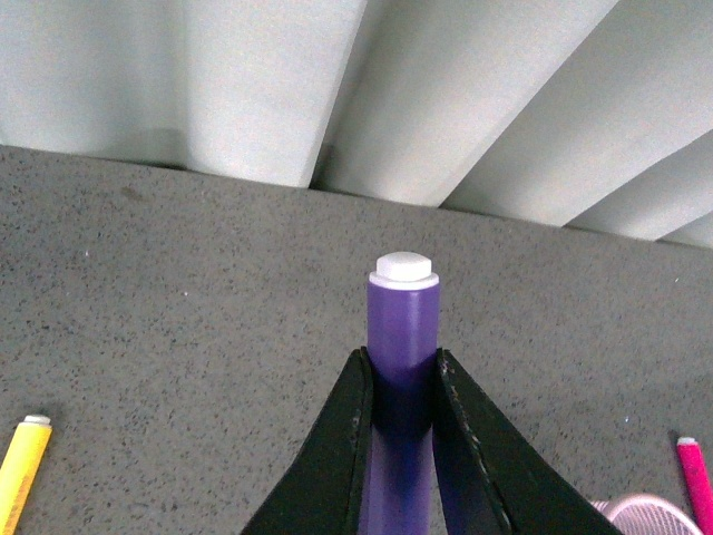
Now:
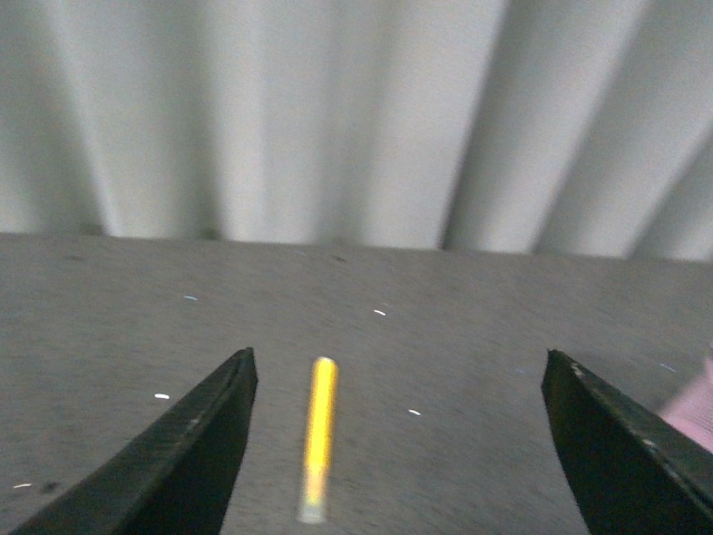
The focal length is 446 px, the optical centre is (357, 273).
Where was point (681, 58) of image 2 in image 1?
out of view
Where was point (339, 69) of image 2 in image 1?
out of view
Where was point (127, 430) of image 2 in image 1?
out of view
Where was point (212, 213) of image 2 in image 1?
out of view
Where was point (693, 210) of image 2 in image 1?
out of view
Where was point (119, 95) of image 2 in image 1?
out of view
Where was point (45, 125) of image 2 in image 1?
out of view
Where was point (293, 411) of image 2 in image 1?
out of view
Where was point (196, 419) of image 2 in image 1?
on the gripper
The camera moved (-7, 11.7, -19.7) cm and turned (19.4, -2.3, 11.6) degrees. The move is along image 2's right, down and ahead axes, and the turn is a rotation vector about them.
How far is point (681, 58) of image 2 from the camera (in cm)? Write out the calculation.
Match in image 1: out of view, so can't triangulate
Estimated depth: about 45.8 cm
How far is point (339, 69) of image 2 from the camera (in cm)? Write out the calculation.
Match in image 1: out of view, so can't triangulate
Estimated depth: about 42.4 cm
